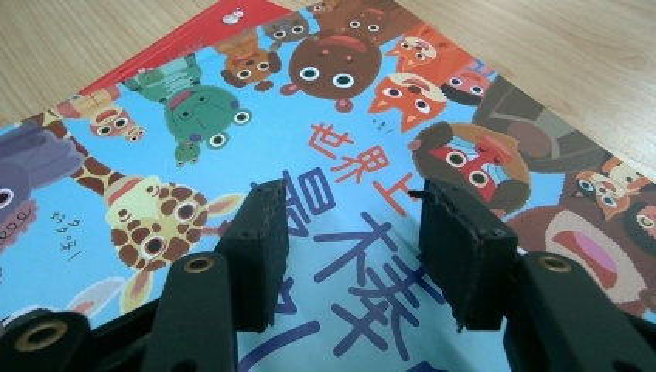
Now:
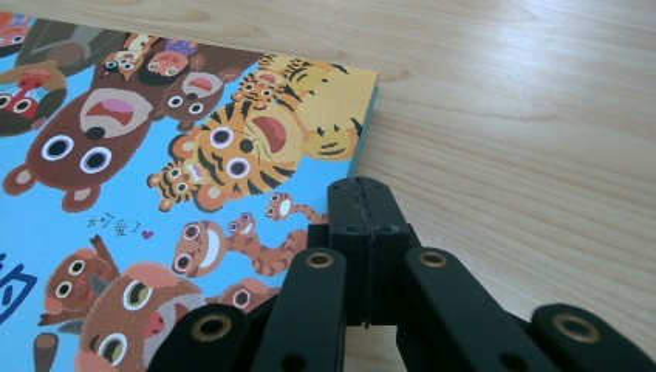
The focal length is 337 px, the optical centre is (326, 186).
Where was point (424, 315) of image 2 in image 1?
on the gripper
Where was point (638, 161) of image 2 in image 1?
out of view
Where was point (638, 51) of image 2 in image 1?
out of view
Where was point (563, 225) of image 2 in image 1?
out of view
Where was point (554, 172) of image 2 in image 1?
out of view
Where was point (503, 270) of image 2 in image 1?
out of view
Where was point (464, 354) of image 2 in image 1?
on the gripper
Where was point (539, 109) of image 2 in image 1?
out of view
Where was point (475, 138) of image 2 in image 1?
out of view
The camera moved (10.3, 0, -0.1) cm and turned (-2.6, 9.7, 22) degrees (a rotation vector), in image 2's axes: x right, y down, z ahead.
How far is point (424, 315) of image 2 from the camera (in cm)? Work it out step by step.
Match in image 1: it moves with the camera, so can't triangulate
Depth by eye ≈ 6.0 cm
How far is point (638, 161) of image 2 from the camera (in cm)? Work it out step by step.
Match in image 1: out of view, so can't triangulate
Depth by eye ≈ 12.3 cm
